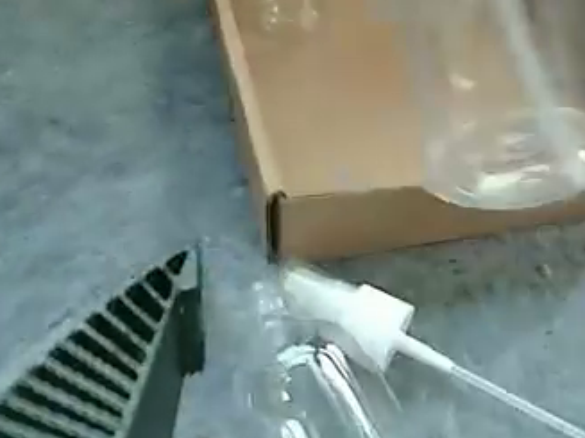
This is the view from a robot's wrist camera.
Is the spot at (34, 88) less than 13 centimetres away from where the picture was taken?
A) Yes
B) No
B)
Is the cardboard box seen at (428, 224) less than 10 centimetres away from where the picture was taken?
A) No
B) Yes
A)
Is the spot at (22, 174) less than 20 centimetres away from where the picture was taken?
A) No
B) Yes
A)
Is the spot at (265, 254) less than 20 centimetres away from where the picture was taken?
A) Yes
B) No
B)
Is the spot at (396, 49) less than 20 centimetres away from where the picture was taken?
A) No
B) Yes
A)
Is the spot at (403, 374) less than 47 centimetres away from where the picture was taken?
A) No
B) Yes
B)
